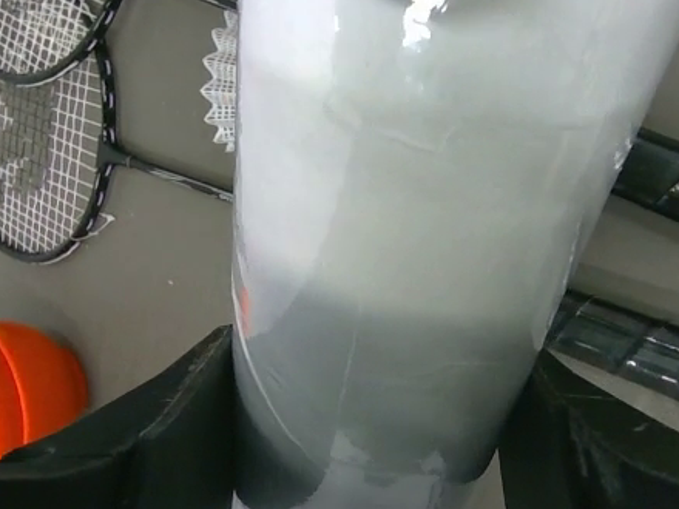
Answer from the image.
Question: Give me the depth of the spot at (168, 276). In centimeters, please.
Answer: 36.5cm

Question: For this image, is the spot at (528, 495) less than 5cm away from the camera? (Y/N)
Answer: N

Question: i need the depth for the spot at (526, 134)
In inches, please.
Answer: 2.8in

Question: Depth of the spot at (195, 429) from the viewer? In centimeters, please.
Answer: 10.2cm

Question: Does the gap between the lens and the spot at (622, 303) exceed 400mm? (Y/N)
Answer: N

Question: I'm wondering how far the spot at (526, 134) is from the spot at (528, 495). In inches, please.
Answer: 2.8in

